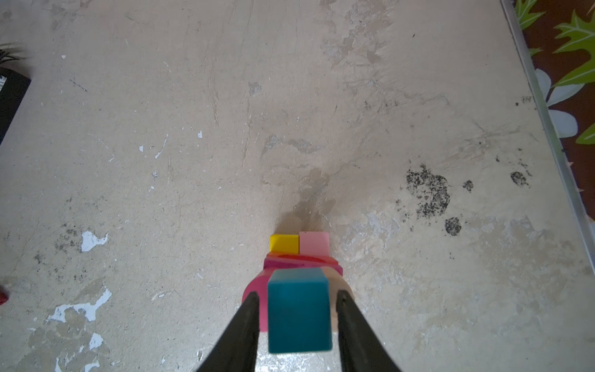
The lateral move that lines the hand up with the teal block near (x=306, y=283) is 0.6 centimetres to the right.
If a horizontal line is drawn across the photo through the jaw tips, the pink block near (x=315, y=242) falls above it.
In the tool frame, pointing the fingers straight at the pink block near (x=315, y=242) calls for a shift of 2.0 centimetres to the right and 5.1 centimetres down.
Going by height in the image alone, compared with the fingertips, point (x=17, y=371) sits lower.
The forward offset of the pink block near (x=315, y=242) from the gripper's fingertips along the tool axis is 9.7 centimetres.
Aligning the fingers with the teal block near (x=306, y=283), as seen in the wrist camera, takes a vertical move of 1.0 centimetres up.
